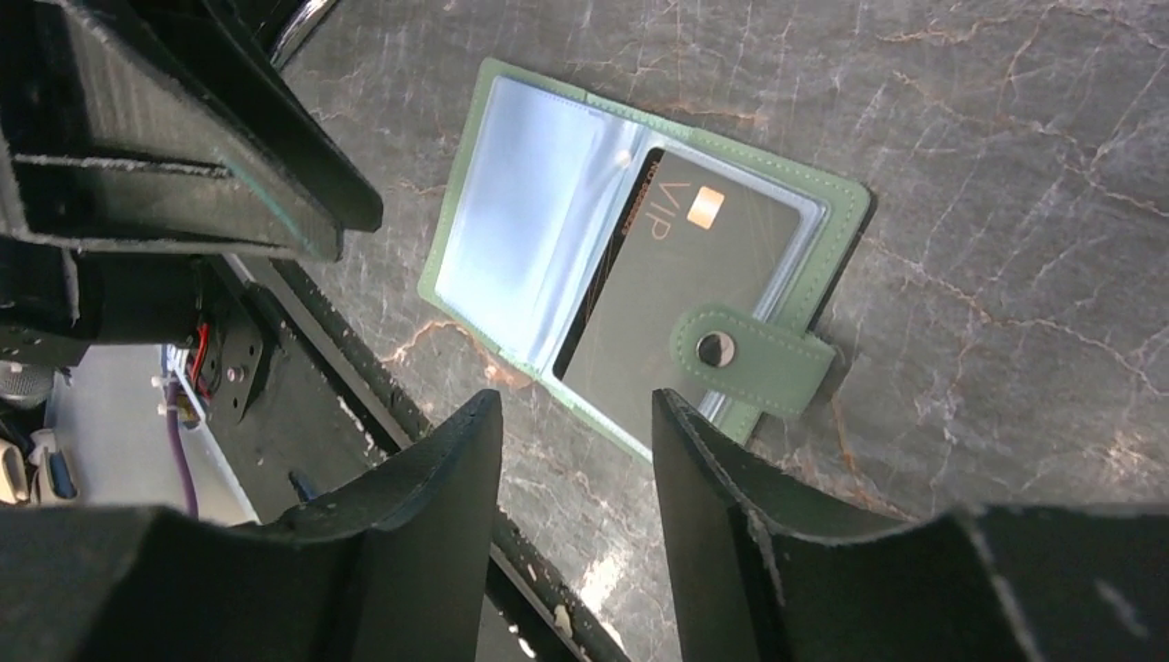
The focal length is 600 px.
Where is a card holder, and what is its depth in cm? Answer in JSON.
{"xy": [557, 145], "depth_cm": 20.9}
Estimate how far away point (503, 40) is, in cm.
24.0
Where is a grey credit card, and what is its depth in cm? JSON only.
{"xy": [703, 233], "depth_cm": 17.9}
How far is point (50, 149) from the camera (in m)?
0.158
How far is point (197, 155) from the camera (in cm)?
16.5
